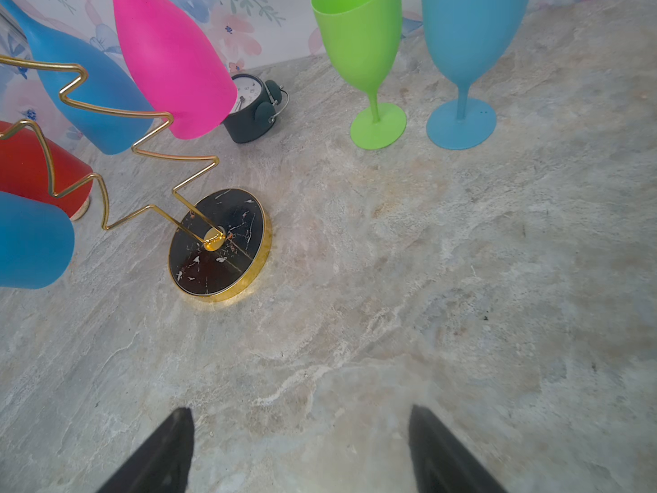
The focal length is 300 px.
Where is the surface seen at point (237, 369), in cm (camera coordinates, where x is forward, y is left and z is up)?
(33.9, 10.6, -13.2)

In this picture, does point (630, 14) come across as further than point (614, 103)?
Yes

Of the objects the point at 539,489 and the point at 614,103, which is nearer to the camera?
the point at 539,489

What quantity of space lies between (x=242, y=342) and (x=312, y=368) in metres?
0.092

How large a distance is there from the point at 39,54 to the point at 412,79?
1.403 ft

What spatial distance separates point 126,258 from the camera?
46.4cm

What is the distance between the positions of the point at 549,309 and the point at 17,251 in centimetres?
44.6

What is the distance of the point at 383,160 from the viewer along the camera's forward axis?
400 millimetres

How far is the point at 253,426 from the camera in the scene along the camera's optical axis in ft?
1.014

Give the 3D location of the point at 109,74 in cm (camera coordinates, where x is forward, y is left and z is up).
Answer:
(28.8, 22.2, 16.3)

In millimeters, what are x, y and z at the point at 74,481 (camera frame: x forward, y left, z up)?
(335, 309, -268)

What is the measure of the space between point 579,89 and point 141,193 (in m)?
0.636

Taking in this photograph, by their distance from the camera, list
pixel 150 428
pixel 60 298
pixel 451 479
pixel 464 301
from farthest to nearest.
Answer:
pixel 60 298, pixel 150 428, pixel 464 301, pixel 451 479

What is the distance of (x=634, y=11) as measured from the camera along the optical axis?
0.385 metres

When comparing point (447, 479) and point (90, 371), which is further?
point (90, 371)

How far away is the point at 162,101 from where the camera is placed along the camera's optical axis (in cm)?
26.0

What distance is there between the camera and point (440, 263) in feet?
1.071

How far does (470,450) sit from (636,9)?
1.591 ft

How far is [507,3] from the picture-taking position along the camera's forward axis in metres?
0.243

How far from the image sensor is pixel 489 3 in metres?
0.239

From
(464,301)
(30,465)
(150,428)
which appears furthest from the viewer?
(30,465)

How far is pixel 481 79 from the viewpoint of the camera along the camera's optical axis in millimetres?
407

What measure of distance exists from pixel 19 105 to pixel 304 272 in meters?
0.753
